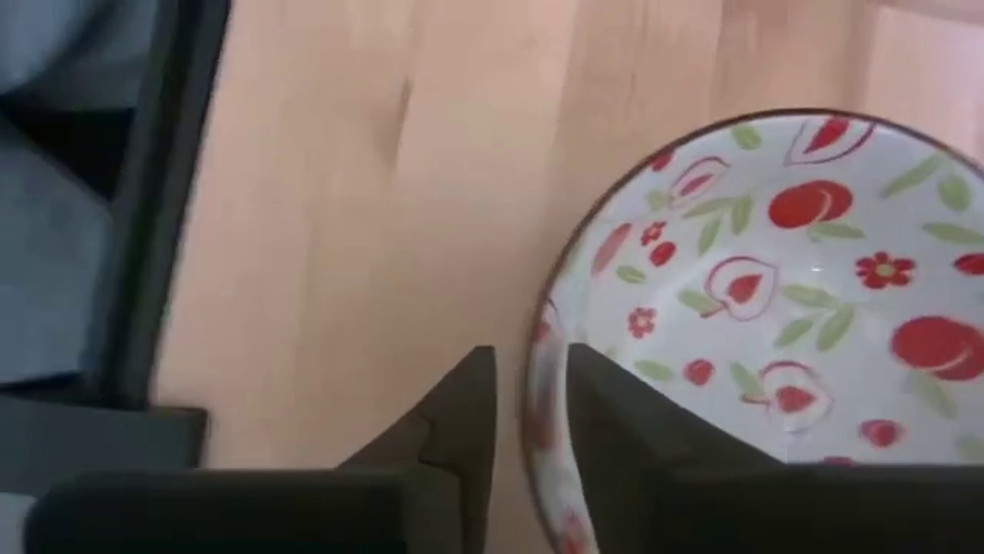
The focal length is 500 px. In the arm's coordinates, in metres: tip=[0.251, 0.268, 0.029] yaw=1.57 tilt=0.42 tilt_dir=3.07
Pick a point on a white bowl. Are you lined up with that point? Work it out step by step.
White bowl: pixel (754, 294)
Where the gripper would land: (534, 365)
Error right in the image ≈ 0.065 m
Error up in the image ≈ 0.016 m
Image right, in the arm's axes = (cos(yaw), sin(yaw)) = (cos(1.57), sin(1.57)) = (0.001, 1.000)
Image up, in the arm's axes = (-sin(yaw), cos(yaw)) = (-1.000, 0.001)
Move = error right × image right + error up × image up = 0.065 × (0.001, 1.000) + 0.016 × (-1.000, 0.001) = (-0.016, 0.065) m
New position = tip + move = (0.251, 0.268) + (-0.016, 0.065) = (0.235, 0.333) m
Length of the move = √((-0.016)² + 0.065²) = 0.067 m
Lined up (within 0.02 m)? 0.067 ≥ 0.02, so no
